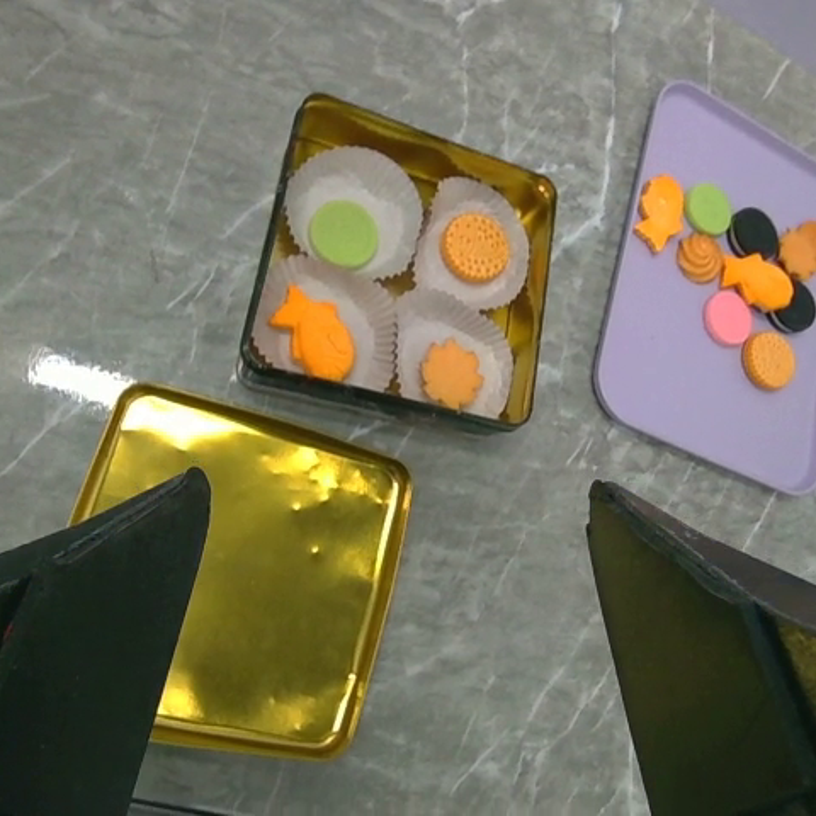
### In a left-right mirrored copy of this photo, which side shows the gold tin at pixel (x=536, y=198), left or right?
Left

### Suppose someone pokes the gold tin at pixel (x=536, y=198) so it slides right in the picture; does it go away from the centre or toward the centre of the frame?
Away from the centre

